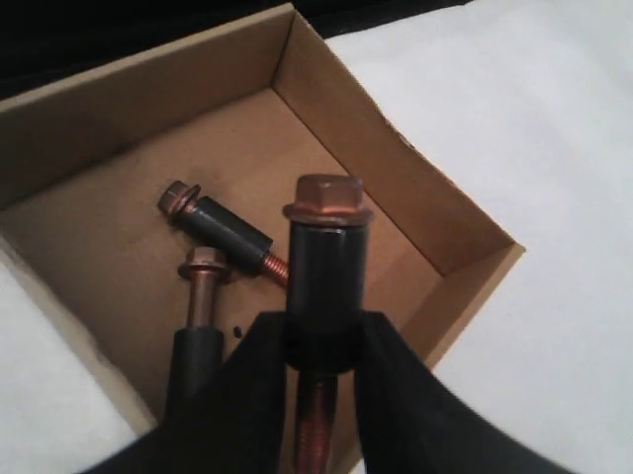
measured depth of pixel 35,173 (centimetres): 17.7
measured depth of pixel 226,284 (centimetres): 19.7
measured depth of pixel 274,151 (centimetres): 23.6
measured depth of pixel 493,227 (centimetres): 19.6
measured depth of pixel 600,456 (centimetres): 22.9
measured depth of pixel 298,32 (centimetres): 22.0
